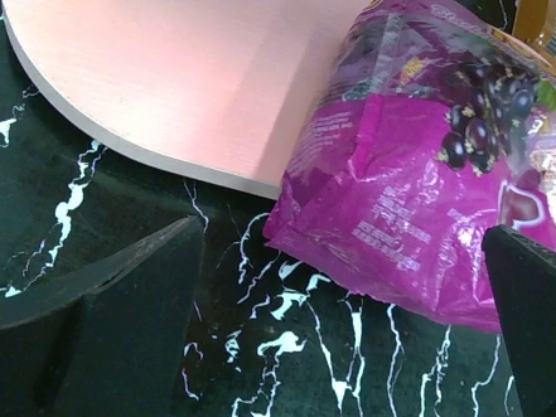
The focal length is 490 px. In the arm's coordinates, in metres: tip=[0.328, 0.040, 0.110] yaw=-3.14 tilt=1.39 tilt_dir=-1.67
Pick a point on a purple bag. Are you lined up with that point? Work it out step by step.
Purple bag: pixel (439, 137)
Going straight down, the gripper lands at: (244, 307)
Gap right in the picture ≈ 0.037 m
Gap up in the picture ≈ 0.047 m
Picture right, in the arm's axes = (cos(yaw), sin(yaw)) = (cos(-3.14), sin(-3.14)) = (-1.000, -0.002)
Picture up, in the arm's axes = (-sin(yaw), cos(yaw)) = (0.002, -1.000)
Move = gap right × picture right + gap up × picture up = 0.037 × (-1.000, -0.002) + 0.047 × (0.002, -1.000) = (-0.037, -0.047) m
New position = tip + move = (0.328, 0.040) + (-0.037, -0.047) = (0.291, -0.007) m
Distance to move = √((-0.037)² + (-0.047)²) = 0.060 m
Lined up (within 0.02 m)? 0.060 ≥ 0.02, so no
